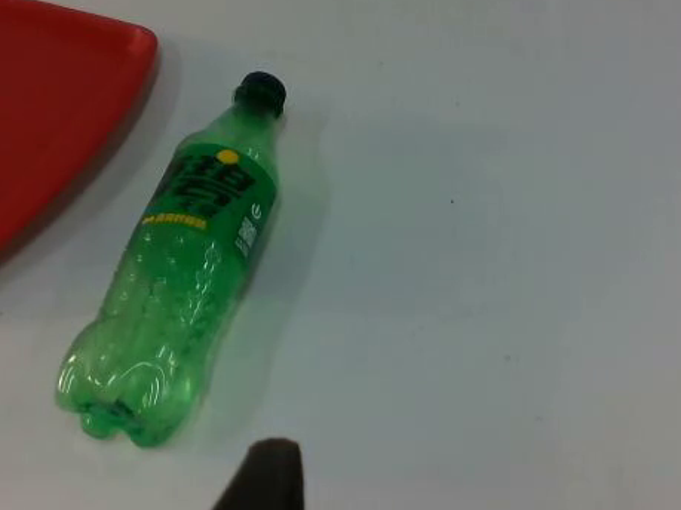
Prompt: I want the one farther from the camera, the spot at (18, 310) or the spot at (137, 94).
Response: the spot at (137, 94)

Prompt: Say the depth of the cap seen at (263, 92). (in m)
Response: 0.543 metres

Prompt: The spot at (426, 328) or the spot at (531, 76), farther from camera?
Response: the spot at (531, 76)

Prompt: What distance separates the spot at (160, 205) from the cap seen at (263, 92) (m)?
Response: 0.119 metres

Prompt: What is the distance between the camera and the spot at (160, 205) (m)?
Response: 0.460 metres

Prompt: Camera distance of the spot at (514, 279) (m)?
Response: 0.490 metres

